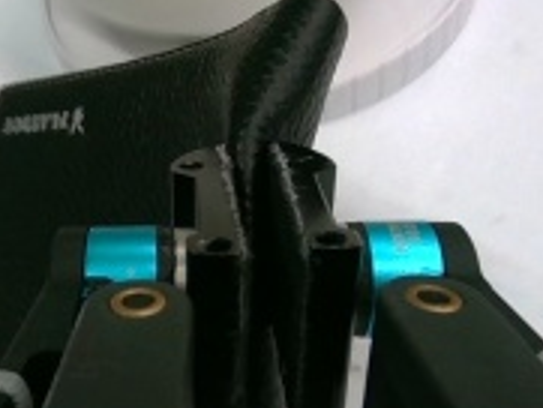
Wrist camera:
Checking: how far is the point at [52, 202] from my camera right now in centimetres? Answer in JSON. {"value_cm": 14.5}
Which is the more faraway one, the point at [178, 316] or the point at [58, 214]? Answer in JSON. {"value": "point at [58, 214]"}
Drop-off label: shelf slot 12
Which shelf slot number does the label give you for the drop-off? The label gives shelf slot 12.
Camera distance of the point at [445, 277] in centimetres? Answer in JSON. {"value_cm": 8.1}
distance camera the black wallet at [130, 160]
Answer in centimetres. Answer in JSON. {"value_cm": 13.7}
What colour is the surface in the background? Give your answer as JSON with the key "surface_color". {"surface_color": "white"}
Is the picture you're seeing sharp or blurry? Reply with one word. Blurry
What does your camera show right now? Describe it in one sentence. A black gripper with bright blue parts is holding a black, leather-like item that looks like a wallet, with a round white object behind it.
